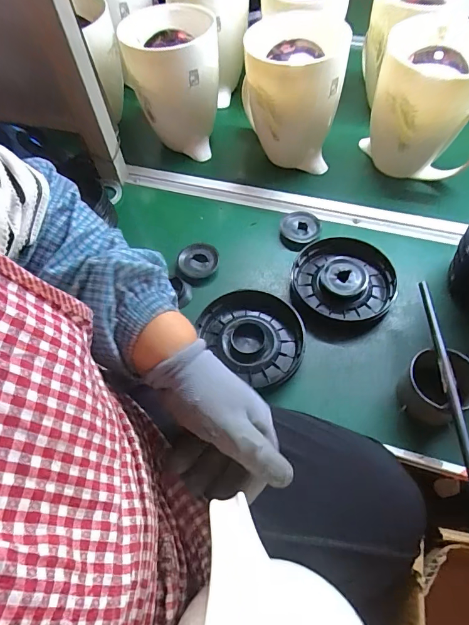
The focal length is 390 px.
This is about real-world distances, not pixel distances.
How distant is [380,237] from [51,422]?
20.45 inches

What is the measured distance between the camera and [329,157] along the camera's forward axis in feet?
2.214

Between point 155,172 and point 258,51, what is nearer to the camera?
point 258,51

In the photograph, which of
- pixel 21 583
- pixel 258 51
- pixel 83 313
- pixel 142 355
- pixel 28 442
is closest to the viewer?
pixel 21 583

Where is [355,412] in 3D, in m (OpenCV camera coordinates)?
(0.146, 0.120, 0.474)

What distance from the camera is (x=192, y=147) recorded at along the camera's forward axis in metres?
0.653

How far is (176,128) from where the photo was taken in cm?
61.6

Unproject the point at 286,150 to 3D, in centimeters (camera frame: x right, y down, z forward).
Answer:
(8.4, -26.1, 63.2)

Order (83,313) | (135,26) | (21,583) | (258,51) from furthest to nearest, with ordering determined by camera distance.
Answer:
(135,26) > (258,51) > (83,313) > (21,583)

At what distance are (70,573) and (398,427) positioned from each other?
382 mm

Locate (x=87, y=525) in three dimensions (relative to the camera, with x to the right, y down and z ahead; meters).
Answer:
(-0.079, 0.115, 0.213)

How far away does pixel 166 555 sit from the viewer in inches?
11.84

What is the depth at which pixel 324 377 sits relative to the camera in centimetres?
49.4

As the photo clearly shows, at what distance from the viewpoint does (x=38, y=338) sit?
0.706 ft

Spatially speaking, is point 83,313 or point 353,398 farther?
point 353,398

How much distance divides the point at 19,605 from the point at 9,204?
0.240 meters

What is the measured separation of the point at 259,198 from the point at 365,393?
0.345 meters

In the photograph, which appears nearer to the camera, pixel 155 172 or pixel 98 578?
pixel 98 578

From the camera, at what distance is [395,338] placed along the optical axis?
516mm

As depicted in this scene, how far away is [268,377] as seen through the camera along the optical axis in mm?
496

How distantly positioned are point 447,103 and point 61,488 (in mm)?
625

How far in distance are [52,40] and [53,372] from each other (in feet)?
1.580

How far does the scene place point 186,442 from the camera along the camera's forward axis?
1.162ft
